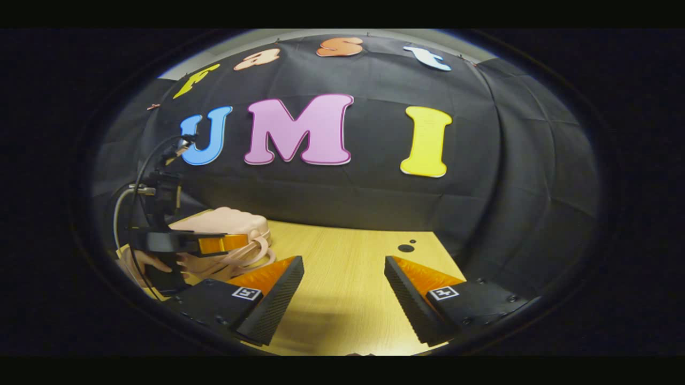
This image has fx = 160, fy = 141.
(1) What is the distance between the camera and the surface at 310,156?
Solution: 19.5 inches
(2) From this vantage point, how far off is the surface at 250,290?
Solution: 2.7 inches
(3) Which one is more distant from the lens: the surface at 302,132 or the surface at 245,292?
Solution: The surface at 302,132
(4) How far is the surface at 258,118 from where the picture was taken?
Solution: 17.0 inches
(5) What is the depth value of the surface at 218,141?
Solution: 18.0 inches
(6) Distance from the surface at 313,267 to the surface at 218,141?
Solution: 26.5 inches
(7) For this image, is the surface at 313,267 less than 30 inches away from the camera?
Solution: Yes
